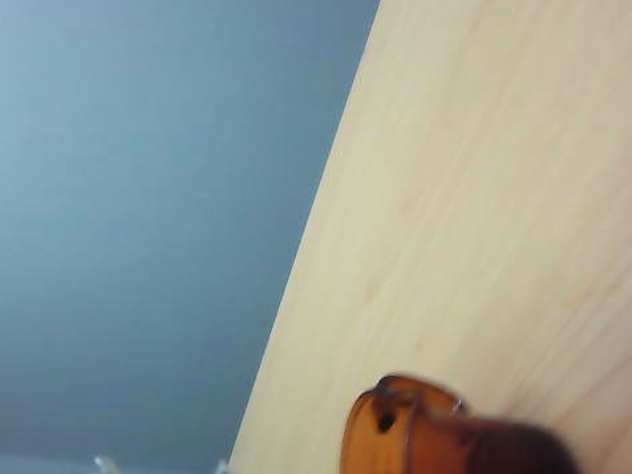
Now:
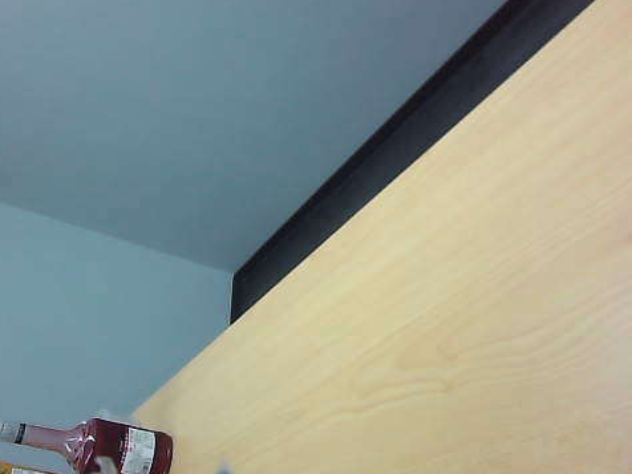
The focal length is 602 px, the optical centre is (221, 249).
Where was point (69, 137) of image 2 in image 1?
[97, 385]
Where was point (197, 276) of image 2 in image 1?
out of view
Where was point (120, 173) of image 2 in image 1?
[149, 408]
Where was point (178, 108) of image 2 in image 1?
[186, 336]
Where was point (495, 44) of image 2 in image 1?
hidden
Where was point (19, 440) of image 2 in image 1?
out of view
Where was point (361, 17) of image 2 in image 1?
hidden
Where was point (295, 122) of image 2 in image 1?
hidden
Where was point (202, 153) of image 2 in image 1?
[220, 372]
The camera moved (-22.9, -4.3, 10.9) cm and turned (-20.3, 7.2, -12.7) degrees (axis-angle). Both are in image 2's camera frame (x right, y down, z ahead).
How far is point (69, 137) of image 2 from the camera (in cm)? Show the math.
Same point in image 1: (97, 385)
Lens distortion: small
With the camera's turn undone = (97, 385) rotated by (20.3, -7.2, 12.7) degrees = (13, 131)
Parallax in x = 13 - 69 = -56 px
Pixels from centre = 13 - 221 = -208 px
Depth = (focal length * move right - pixels from centre * move ahead) / parallax = (602 * (-22.9) - (-208) * 10.9) / (-56) = (-13785.8 - (-2267.2)) / (-56) = -11518.6 / (-56) = 205.7 cm
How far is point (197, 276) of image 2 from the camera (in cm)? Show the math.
Same point in image 1: out of view, so can't triangulate
Depth by eye ~ 260.6 cm
